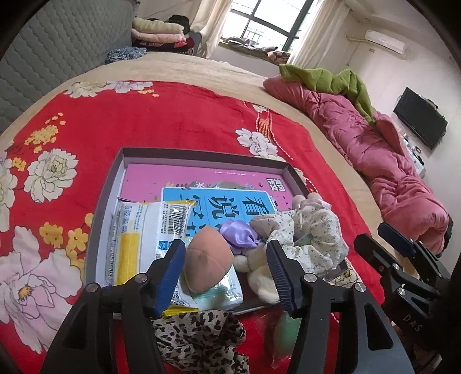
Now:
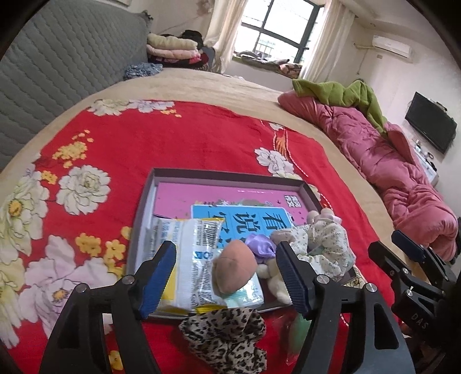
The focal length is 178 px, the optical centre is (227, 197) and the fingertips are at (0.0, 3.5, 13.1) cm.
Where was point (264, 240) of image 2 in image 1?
[243, 227]
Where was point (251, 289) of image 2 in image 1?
[228, 286]
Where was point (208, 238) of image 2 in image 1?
[175, 225]
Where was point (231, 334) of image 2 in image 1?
[204, 341]
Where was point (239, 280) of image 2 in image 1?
[210, 276]
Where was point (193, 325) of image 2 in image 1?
[158, 330]
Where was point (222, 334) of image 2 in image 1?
[193, 340]
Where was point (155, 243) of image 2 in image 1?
[116, 231]
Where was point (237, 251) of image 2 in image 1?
[208, 241]
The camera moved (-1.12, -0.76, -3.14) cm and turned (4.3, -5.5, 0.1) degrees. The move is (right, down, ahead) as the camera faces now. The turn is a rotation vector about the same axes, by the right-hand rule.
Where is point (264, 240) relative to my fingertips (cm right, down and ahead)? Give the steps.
In image 1: (243, 227)
Lens distortion: small
Without the rotation = (243, 227) rotated by (-4.3, 5.5, -0.1) degrees = (261, 241)
Parallax in x = 261 − 264 = -3 px, too small to triangulate
Estimated depth ≈ 20.7 cm
Right of the camera ≈ 4.5 cm
Down from the camera ≈ 5.2 cm
Offset = (right, down, depth) − fingertips = (4.5, 5.2, 20.7) − (0.0, 3.5, 13.1) = (4.5, 1.7, 7.6) cm
Would closing now pinch that exact spot? no
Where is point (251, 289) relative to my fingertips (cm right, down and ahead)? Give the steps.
In image 1: (228, 286)
Lens distortion: too large to triangulate
Estimated depth ≈ 17.1 cm
Right of the camera ≈ 2.6 cm
Down from the camera ≈ 9.9 cm
Offset = (right, down, depth) − fingertips = (2.6, 9.9, 17.1) − (0.0, 3.5, 13.1) = (2.6, 6.4, 4.0) cm
Would closing now pinch that exact spot? no
